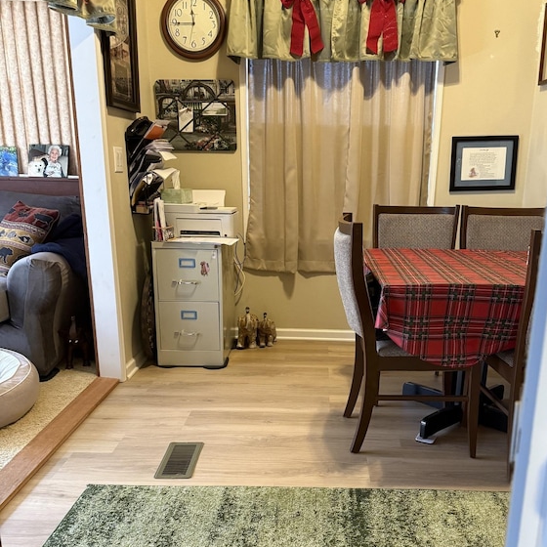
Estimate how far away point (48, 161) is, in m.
4.42
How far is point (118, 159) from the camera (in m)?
3.17
